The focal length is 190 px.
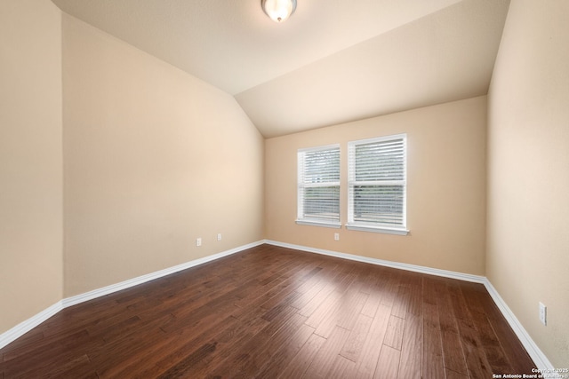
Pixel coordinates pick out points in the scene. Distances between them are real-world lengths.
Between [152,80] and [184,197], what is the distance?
1.65m

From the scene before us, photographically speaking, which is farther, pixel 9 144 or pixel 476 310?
pixel 476 310

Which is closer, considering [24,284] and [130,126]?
[24,284]

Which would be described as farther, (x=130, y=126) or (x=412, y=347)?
(x=130, y=126)

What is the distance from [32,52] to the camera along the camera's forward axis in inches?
67.3

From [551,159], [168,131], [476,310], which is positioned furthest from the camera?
[168,131]

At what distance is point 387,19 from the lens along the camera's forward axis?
76.5 inches

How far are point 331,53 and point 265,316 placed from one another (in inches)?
122

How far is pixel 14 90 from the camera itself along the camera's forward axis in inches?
62.2

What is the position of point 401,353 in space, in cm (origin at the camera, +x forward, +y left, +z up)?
(140, -84, -118)

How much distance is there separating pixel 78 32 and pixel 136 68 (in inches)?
20.6

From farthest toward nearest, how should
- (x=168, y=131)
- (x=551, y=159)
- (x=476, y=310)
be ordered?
(x=168, y=131) → (x=476, y=310) → (x=551, y=159)

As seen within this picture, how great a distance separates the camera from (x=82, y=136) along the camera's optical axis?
2068 millimetres

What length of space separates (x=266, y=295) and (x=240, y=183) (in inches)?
88.8

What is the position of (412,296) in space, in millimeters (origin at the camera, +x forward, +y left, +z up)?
(2160, -1420, -1197)

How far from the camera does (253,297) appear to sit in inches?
84.7

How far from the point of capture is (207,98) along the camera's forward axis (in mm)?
3236

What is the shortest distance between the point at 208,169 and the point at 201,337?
2395mm

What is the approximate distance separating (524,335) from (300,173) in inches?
131

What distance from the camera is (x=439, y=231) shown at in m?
2.70

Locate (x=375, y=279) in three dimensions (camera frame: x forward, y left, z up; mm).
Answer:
(2609, -1225, -1207)

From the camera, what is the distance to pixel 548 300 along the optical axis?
1.21 metres

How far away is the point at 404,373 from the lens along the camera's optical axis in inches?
48.8
